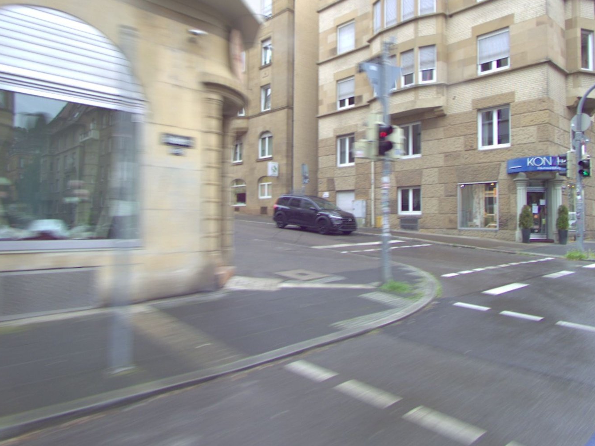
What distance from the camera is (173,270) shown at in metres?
6.47

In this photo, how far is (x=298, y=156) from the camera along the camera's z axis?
3005 centimetres

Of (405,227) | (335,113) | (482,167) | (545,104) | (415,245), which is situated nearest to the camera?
(415,245)

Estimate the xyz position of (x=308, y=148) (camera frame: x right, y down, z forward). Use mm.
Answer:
(757, -5056, 30793)

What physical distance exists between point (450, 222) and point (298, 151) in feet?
40.3

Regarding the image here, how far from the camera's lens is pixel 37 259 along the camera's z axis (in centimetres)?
518

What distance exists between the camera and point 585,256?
1416 cm

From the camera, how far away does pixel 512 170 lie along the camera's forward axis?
1903 centimetres

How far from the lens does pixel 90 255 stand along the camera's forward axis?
561 cm

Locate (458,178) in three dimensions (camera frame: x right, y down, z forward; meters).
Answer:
(7.38, -1.99, 20.92)

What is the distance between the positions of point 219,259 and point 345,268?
2.95 m

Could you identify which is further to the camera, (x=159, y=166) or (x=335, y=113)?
(x=335, y=113)

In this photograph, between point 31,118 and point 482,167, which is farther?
point 482,167

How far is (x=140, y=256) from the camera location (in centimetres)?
609

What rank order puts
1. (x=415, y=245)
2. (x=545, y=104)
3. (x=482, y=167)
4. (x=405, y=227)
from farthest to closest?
(x=405, y=227) > (x=482, y=167) > (x=545, y=104) > (x=415, y=245)

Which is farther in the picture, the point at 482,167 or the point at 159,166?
the point at 482,167

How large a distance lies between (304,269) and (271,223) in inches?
614

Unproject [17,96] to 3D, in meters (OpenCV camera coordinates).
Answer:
(-3.54, -1.54, 5.26)

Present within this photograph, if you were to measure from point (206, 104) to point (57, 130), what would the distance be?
2.21 m

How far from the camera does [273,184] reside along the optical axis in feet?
99.2

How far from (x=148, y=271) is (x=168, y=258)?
14.0 inches

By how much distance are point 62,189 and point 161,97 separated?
6.18 feet

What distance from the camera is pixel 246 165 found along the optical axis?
32.5 meters
